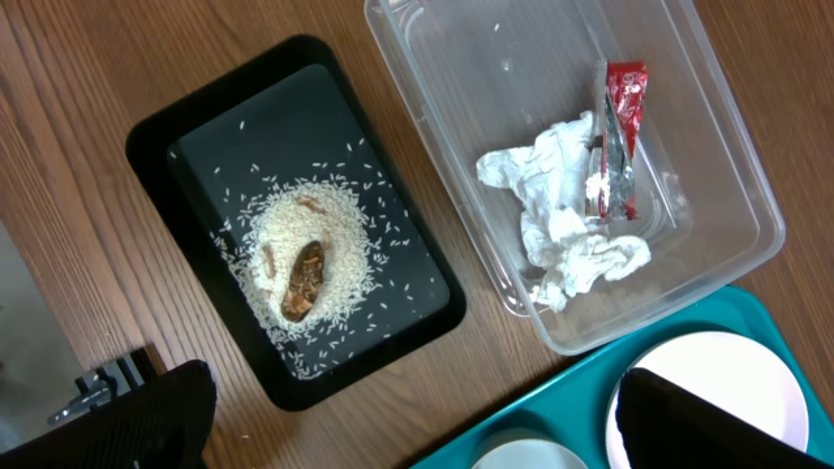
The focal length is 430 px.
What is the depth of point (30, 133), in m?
0.364
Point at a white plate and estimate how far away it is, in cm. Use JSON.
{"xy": [717, 364], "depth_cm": 39.5}
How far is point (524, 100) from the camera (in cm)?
37.8
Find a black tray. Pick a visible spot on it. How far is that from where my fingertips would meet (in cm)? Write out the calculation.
Where the fingertips would meet: pixel (414, 385), depth ≈ 9.5 cm
Black tray: pixel (284, 95), depth ≈ 36.8 cm
Ahead = object depth - fingertip depth = 36.8 - 9.5 = 27.3 cm
Right of the fingertips ≈ -11.6 cm
Down from the fingertips ≈ -15.6 cm
Total distance = √(ahead² + right² + down²) = √(27.3² + (-11.6)² + (-15.6)²) = 33.5 cm
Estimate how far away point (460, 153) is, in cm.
37.8
